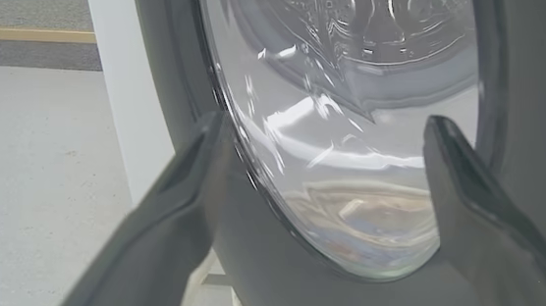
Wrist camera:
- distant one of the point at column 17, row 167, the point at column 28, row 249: The point at column 17, row 167
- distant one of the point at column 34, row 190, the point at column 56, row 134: The point at column 56, row 134
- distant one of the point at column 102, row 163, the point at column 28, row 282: The point at column 102, row 163
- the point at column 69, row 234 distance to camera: 82 centimetres
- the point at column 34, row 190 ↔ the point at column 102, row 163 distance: 12 centimetres
